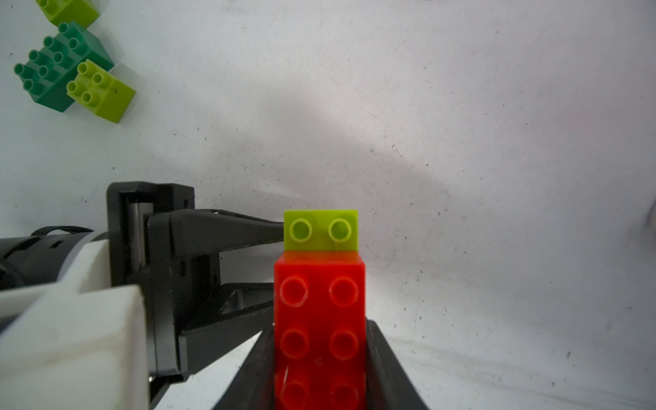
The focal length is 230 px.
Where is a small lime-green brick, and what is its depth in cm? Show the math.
Position in the image: (319, 229)
Edges: (284, 230), (357, 230)
Apparent size = 357 - 284 = 73 px
True size: about 3.1 cm
Distance from the camera = focal length * true size / apparent size = 230 * 3.1 / 73 = 9.8 cm
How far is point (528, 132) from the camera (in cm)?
16.6
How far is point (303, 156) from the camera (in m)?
0.18
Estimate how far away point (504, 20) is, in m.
0.17
